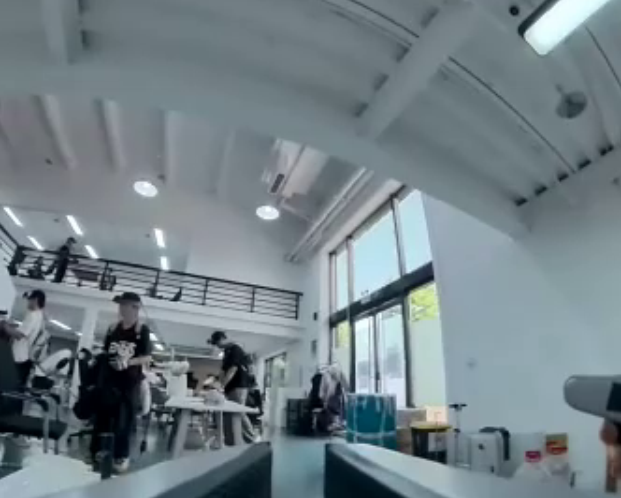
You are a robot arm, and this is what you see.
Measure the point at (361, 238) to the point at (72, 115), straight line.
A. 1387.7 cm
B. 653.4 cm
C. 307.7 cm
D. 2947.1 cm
B.
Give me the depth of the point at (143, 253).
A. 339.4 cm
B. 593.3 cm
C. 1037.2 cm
B.
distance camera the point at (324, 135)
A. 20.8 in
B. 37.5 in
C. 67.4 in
C.
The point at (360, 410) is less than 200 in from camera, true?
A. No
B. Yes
B.
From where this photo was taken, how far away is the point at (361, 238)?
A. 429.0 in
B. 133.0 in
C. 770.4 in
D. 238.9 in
D.
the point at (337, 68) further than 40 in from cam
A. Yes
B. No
A.
